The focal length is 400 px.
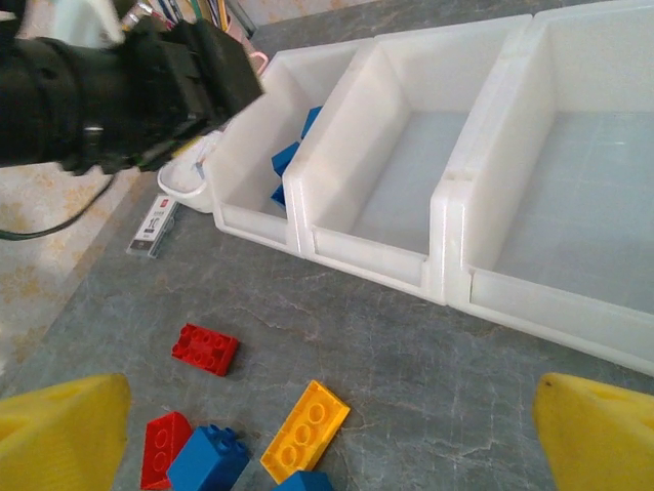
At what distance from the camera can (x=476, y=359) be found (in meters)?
0.241

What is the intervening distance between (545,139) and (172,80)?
0.248 metres

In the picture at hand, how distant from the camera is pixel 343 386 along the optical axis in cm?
27.6

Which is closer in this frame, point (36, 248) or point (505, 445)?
point (505, 445)

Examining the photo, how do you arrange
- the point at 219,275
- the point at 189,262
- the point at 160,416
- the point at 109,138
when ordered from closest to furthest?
the point at 109,138
the point at 160,416
the point at 219,275
the point at 189,262

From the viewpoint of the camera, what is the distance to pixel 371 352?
0.278 meters

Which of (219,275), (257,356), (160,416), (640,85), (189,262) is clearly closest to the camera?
(640,85)

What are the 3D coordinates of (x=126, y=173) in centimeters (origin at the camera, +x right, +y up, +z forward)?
(-32.1, 11.5, 64.1)

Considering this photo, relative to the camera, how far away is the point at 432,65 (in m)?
0.302

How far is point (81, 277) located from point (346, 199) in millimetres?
437

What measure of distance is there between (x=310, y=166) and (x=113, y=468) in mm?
228

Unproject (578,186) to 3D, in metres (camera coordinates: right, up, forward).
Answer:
(0.163, 0.039, 0.255)

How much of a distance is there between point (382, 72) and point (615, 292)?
22.6cm

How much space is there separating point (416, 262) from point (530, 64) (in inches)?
5.24

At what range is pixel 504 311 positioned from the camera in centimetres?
21.0

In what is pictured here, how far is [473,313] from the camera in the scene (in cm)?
22.5

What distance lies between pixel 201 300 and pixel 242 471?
0.168 meters

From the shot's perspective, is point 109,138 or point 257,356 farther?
point 257,356

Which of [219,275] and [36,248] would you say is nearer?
[219,275]

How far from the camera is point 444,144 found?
1.078 feet

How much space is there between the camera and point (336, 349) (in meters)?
0.293

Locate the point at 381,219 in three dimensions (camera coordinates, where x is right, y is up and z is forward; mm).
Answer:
(45, 21, 326)

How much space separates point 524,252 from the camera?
0.253 m
